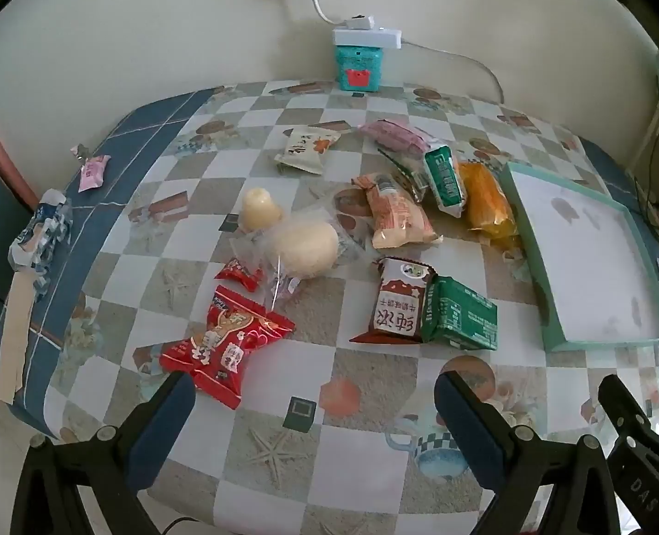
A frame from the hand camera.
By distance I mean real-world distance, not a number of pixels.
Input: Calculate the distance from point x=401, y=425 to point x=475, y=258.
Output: 0.170m.
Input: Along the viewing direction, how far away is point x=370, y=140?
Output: 0.353m.
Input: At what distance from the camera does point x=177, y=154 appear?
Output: 0.367m.
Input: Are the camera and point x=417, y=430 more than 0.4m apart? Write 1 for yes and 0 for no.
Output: 0
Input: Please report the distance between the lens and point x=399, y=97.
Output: 0.429m.
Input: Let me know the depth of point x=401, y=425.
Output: 0.178m.
